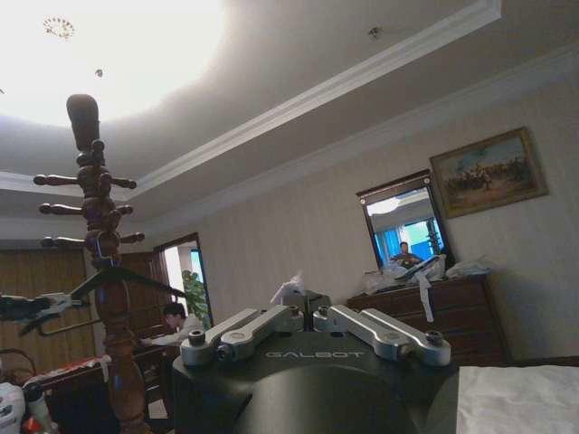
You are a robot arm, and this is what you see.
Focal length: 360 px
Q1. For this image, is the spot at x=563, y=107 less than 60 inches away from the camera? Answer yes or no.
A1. No.

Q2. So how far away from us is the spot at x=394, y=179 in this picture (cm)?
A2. 350.3 centimetres.

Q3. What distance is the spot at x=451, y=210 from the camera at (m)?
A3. 3.270 metres.

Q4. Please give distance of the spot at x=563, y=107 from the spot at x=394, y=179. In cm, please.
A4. 144.4 centimetres.

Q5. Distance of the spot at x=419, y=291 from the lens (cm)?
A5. 292.7 centimetres.

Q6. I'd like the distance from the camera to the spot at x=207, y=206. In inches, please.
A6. 190.3 inches.

